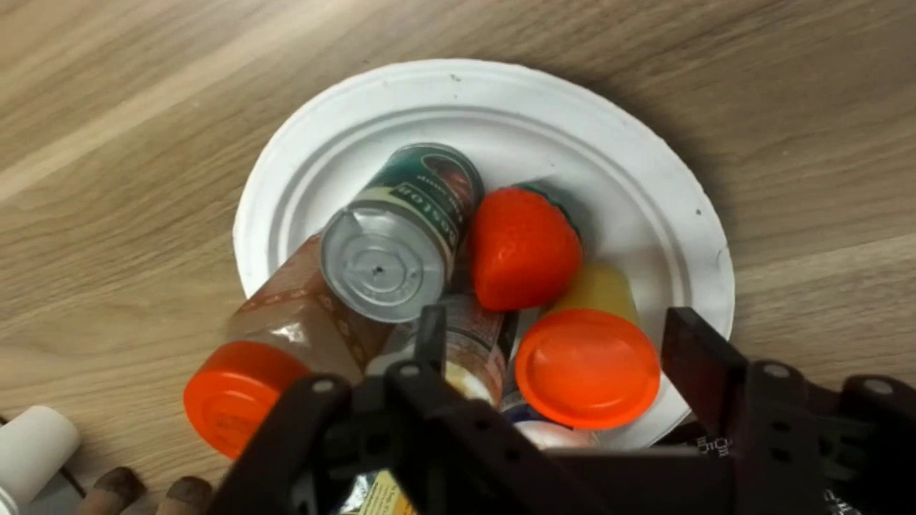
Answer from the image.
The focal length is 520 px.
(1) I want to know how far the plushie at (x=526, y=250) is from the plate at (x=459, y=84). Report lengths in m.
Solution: 0.062 m
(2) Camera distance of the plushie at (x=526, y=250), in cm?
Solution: 17.9 cm
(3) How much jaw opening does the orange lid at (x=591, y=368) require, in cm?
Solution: 5.0 cm
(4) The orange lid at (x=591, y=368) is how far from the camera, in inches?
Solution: 7.3 in
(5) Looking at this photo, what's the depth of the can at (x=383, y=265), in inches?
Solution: 6.6 in
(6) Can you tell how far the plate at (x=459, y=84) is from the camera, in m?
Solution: 0.180 m
